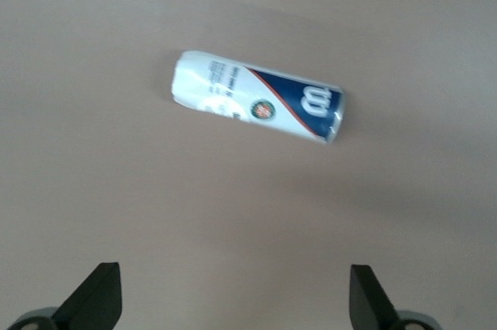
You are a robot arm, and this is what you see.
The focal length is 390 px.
Question: How far past the fingertips, in the pointing direction, is the tube?
Answer: 31.9cm or so.

Question: Using the camera on my hand, how far up or down is the tube from where I point?
Answer: Approximately 8.9cm up.

Question: How far left/right must the TCP travel to sit in line with the tube?
Answer: Probably 0.9cm to the right.

